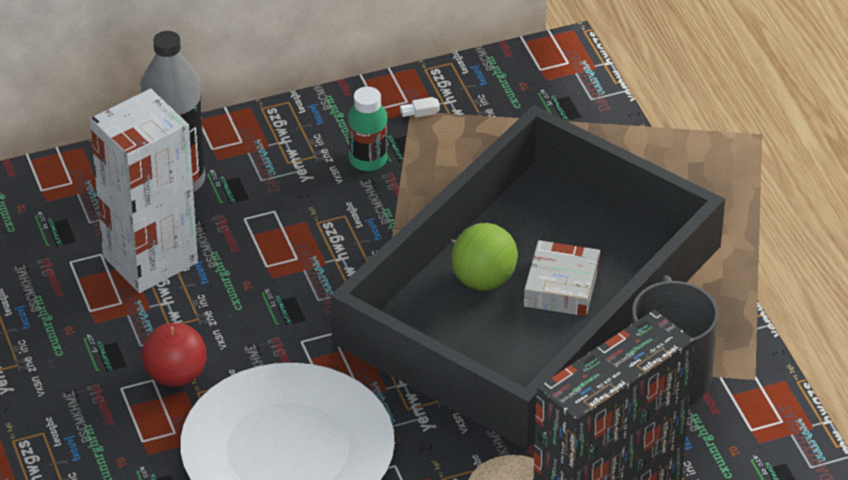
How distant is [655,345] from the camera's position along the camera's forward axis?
3185 mm

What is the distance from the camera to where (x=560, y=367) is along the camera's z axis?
11.074ft

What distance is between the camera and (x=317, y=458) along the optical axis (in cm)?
337.8

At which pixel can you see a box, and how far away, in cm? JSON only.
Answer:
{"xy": [144, 189], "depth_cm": 345.9}

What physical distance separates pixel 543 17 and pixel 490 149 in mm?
503

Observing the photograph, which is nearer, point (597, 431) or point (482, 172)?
point (597, 431)

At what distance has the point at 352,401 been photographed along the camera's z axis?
342.6 centimetres

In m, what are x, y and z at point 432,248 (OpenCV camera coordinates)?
(0.009, 0.009, 3.577)

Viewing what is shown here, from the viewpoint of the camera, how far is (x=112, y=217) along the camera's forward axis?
11.555 ft

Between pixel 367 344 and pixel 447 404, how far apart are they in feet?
0.362

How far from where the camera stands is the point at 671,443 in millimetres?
3278

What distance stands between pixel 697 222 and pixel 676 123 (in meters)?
1.406

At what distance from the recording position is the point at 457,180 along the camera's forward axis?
3578 millimetres

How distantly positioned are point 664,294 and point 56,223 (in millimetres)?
706

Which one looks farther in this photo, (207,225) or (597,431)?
(207,225)

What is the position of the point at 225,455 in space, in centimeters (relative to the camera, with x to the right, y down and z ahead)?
(-20.9, 22.7, 338.0)

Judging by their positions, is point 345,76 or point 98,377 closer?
point 98,377

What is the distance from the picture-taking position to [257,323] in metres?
3.524
